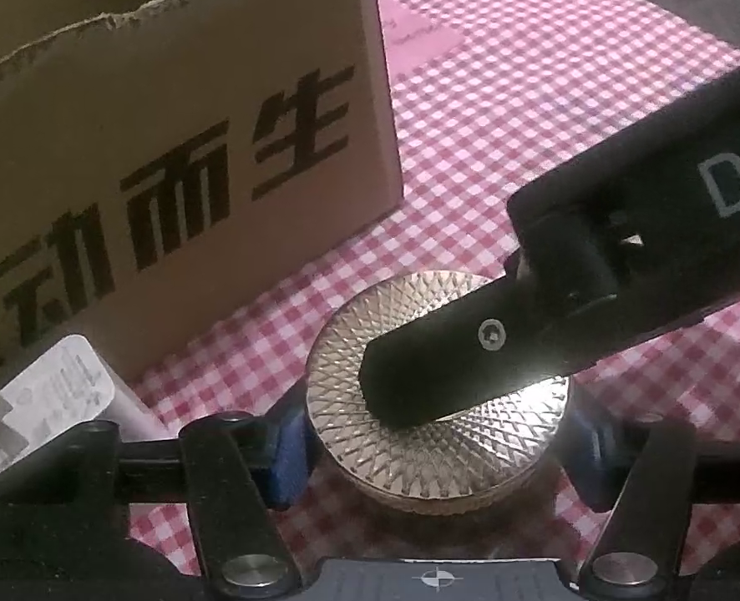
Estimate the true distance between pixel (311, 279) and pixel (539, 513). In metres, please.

My estimate is 0.103 metres.

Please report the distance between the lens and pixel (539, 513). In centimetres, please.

Its depth is about 14.7 centimetres.

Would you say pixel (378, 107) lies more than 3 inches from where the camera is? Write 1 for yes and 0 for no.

1

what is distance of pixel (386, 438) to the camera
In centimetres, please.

Its depth is about 12.1 centimetres.

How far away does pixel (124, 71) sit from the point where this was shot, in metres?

The camera is 0.124 metres from pixel (124, 71).

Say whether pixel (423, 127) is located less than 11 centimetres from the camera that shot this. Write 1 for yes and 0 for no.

0

